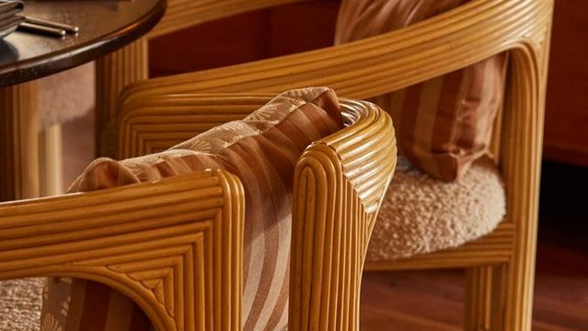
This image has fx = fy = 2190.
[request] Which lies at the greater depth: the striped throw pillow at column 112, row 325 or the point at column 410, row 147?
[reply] point at column 410, row 147
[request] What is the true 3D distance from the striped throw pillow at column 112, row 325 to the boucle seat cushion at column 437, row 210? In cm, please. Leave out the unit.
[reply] 88
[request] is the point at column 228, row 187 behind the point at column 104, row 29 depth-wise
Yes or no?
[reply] No
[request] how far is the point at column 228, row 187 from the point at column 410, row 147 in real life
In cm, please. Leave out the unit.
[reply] 88
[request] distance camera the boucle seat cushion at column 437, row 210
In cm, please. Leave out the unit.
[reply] 308
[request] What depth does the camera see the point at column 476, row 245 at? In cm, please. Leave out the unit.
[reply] 320
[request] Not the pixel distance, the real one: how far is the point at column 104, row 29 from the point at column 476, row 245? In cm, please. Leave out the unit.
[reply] 69
